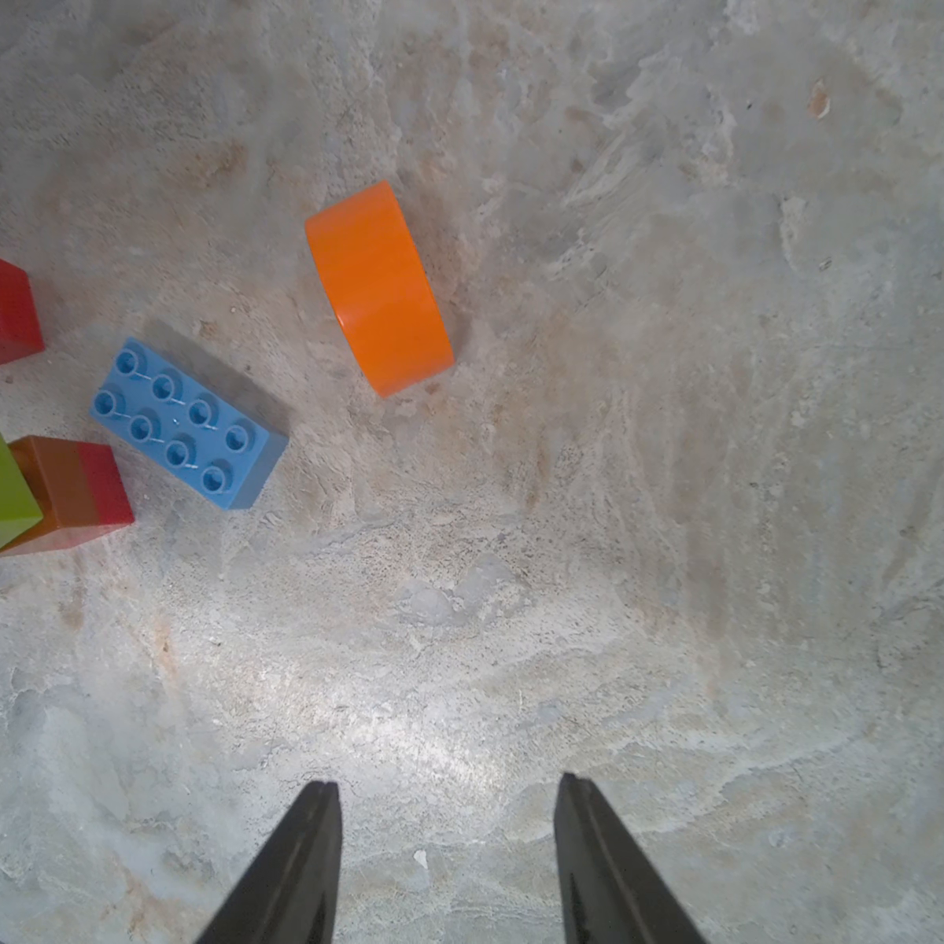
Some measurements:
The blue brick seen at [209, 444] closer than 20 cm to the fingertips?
yes
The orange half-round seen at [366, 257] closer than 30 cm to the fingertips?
yes
